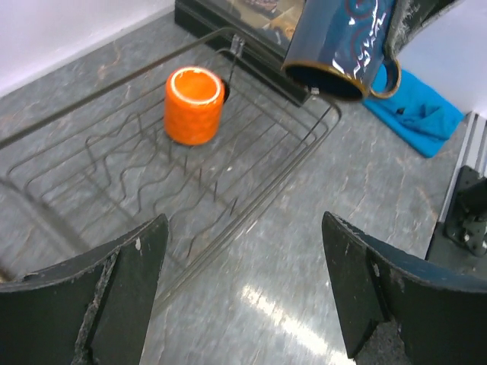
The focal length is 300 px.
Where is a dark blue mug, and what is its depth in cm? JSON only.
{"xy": [335, 58], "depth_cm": 17.8}
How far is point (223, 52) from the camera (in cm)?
62.5
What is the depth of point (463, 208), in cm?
55.6
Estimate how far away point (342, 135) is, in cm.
59.6
